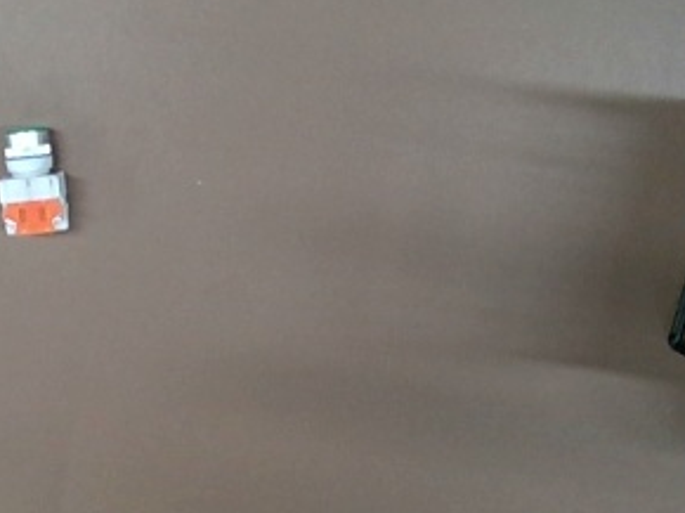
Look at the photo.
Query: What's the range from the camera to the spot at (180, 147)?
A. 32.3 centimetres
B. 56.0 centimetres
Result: B
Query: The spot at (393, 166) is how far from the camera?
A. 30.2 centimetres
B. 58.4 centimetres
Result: B
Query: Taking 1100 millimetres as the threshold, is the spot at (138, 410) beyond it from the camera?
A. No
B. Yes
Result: A
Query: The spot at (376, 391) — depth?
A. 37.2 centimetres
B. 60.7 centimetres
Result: B
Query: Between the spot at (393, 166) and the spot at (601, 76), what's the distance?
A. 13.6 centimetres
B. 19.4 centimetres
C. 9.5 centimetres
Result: A
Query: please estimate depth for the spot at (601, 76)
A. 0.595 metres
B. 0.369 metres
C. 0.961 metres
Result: A
